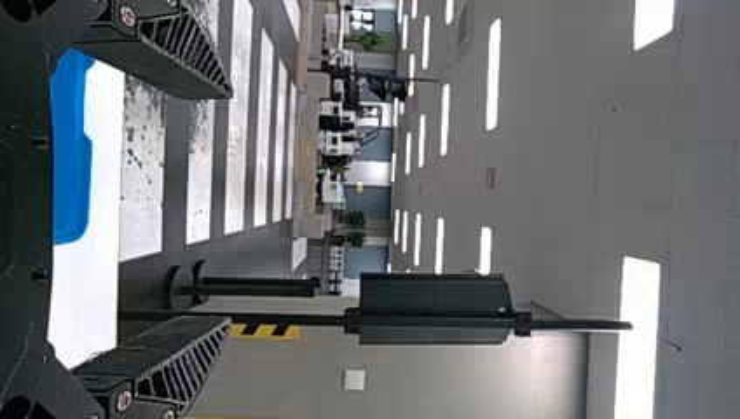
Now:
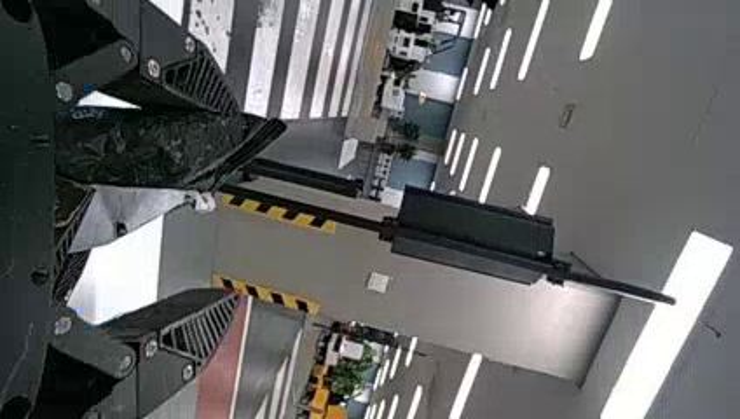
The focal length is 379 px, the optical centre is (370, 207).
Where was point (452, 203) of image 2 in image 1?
[408, 280]
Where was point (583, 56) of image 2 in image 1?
[489, 127]
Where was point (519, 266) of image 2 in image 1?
[485, 327]
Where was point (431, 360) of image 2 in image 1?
out of view
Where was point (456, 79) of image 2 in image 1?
[387, 164]
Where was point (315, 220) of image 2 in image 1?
[276, 329]
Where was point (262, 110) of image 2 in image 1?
[205, 229]
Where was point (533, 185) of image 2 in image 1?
[480, 247]
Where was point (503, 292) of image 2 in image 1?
[478, 359]
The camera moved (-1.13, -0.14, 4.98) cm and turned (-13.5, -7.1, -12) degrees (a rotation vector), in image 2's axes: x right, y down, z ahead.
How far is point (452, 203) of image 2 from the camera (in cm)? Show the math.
Same point in image 1: (408, 280)
Lens distortion: small
Corrected for the turn = (408, 280) rotated by (13.5, 7.1, 12) degrees = (448, 202)
Shift in x = 448 - 452 = -4 px, too small to triangulate
Depth by eye ~ 170.6 cm
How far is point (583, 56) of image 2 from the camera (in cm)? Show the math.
Same point in image 1: (489, 127)
Lens distortion: small
Corrected for the turn = (489, 127) rotated by (13.5, 7.1, 12) degrees = (581, 57)
Shift in x = 581 - 583 = -2 px, too small to triangulate
Depth by eye ~ 367.6 cm
